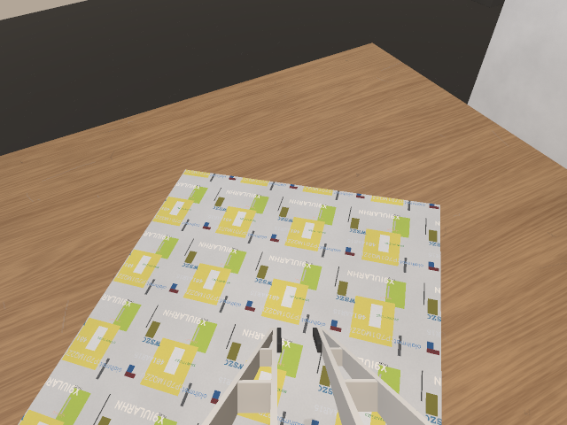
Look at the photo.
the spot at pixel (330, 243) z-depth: 241 mm
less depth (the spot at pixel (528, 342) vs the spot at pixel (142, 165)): the spot at pixel (528, 342)
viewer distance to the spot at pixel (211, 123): 347 mm
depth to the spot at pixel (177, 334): 207 mm
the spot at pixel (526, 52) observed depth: 487 mm
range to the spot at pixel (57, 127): 2087 mm
